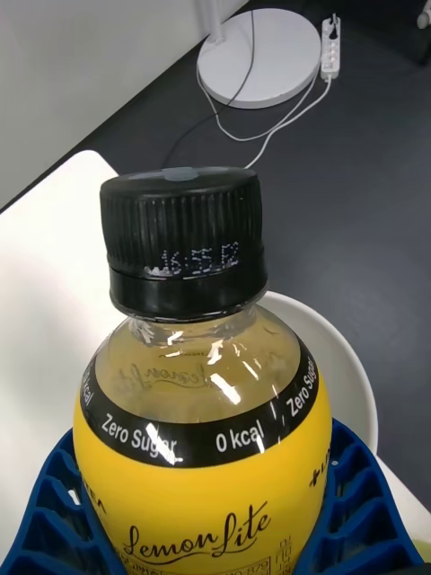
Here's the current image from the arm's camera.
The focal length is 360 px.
### closer to camera: the surface at <373, 339> or the surface at <43, 216>? Use a full sentence.
In the depth comparison of the surface at <373, 339> and the surface at <43, 216>, the closer one is the surface at <43, 216>.

### Guess how far the surface at <184, 3> is from the lens. A rough figure will do. Use a full sentence.
The camera is separated from the surface at <184, 3> by 1.6 meters.

### What is the distance between the camera and the surface at <297, 70>? A rough figure will do. Use a full sentence.
The camera's distance to the surface at <297, 70> comes out to 1.6 meters.

### Determine whether the surface at <350, 318> or the surface at <165, 46> is closer to the camera. Use a full sentence.
In this photo, of the surface at <350, 318> and the surface at <165, 46>, the one closer to the camera is the surface at <350, 318>.

### How much distance separates the camera from the surface at <312, 263>? A rough figure will do. Use a full sentence.
The camera's distance to the surface at <312, 263> comes out to 1.3 meters.

### Measure how far the surface at <373, 339> and the surface at <184, 3> are from each other. A rough figure will do. Use a full sentence.
The vector from the surface at <373, 339> to the surface at <184, 3> has a length of 1.7 meters.

### How far do you reckon the surface at <297, 70> is from the surface at <312, 263>? A rough figure will do. Use a full sentence.
Going straight from the surface at <297, 70> to the surface at <312, 263> covers 0.9 meters.

### What's the spatial distance between the surface at <350, 318> and the surface at <165, 46>? A rough figure will do. Use a full sentence.
A straight line from the surface at <350, 318> to the surface at <165, 46> would be 1.5 meters long.

